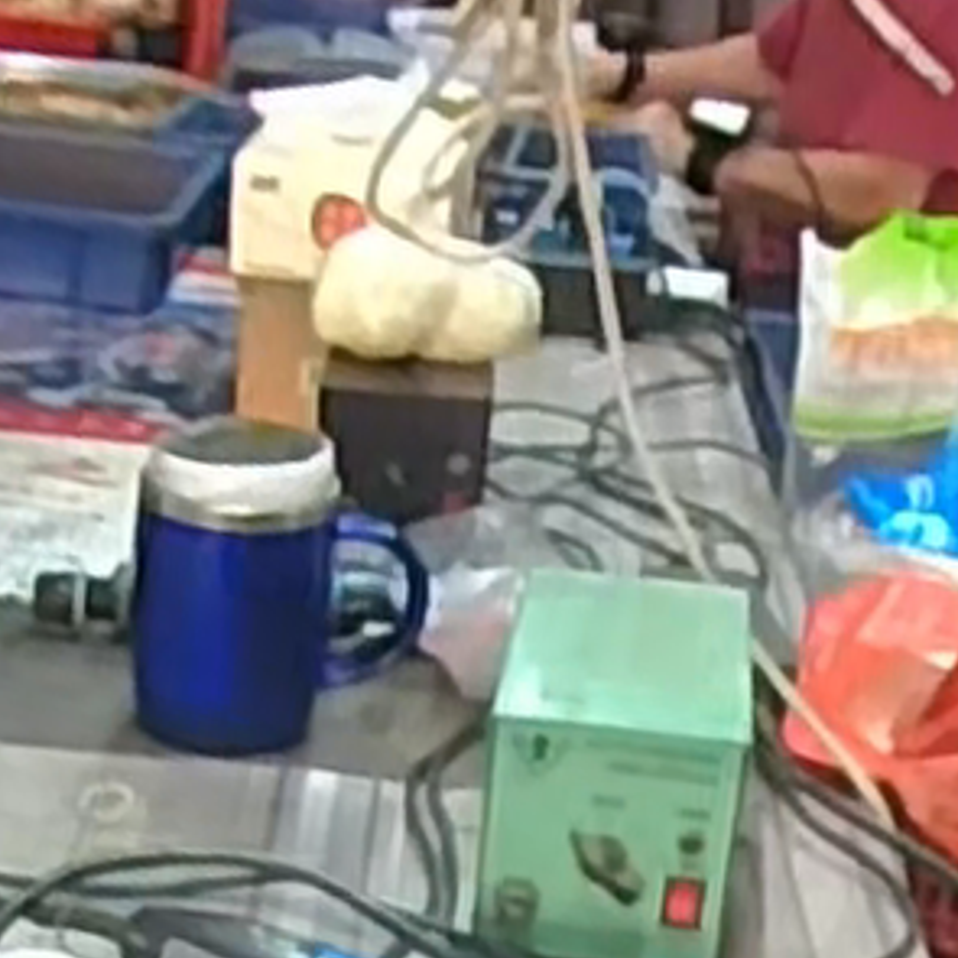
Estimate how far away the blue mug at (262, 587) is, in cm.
95.0
